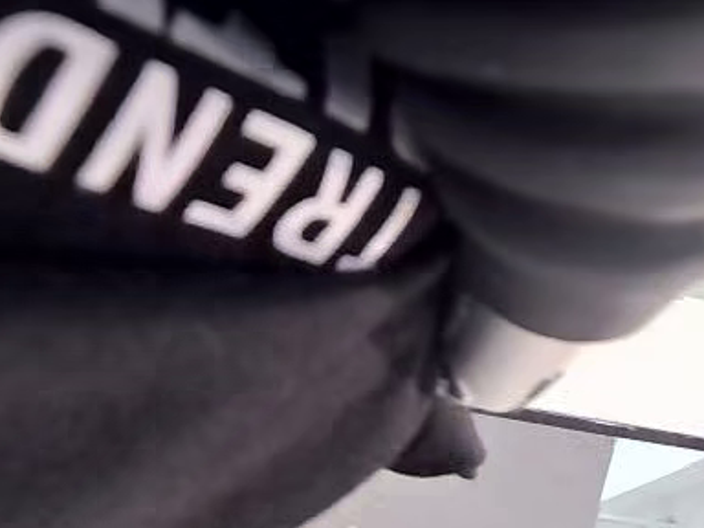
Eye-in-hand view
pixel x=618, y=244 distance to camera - 68mm
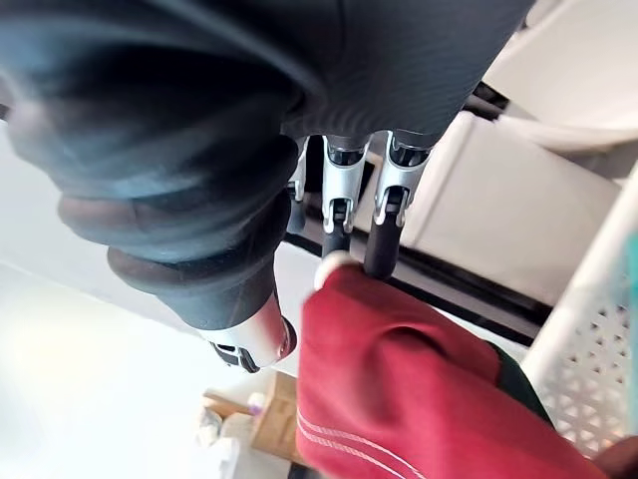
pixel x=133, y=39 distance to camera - 36mm
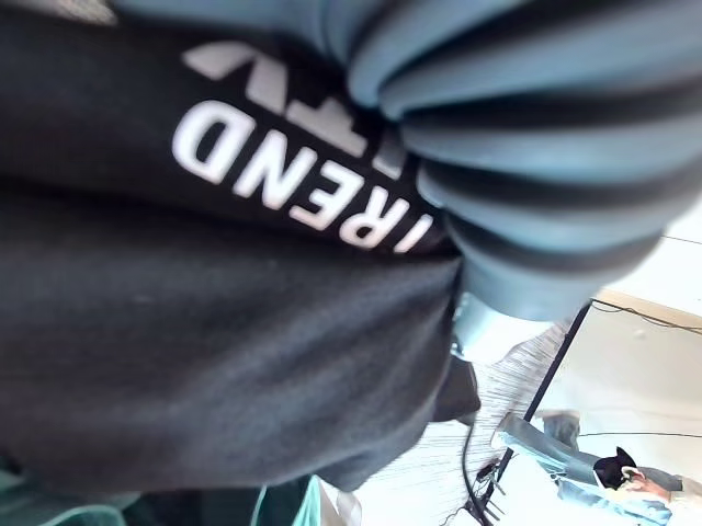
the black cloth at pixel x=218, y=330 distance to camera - 71mm
